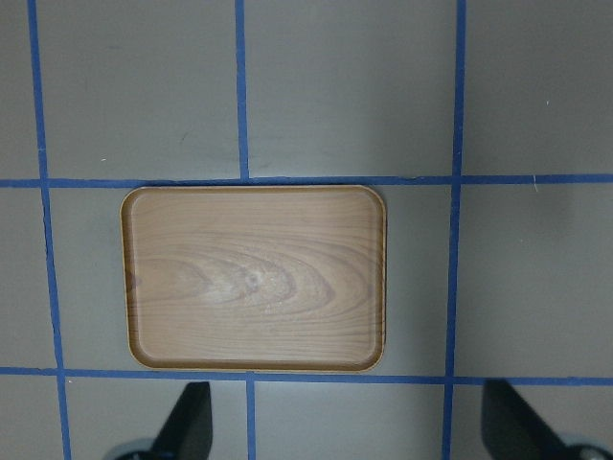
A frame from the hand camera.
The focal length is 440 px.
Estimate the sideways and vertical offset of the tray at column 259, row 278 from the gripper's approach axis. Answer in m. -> left: 0.073 m, down: 0.038 m
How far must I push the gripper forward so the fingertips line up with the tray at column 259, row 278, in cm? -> 37.0 cm
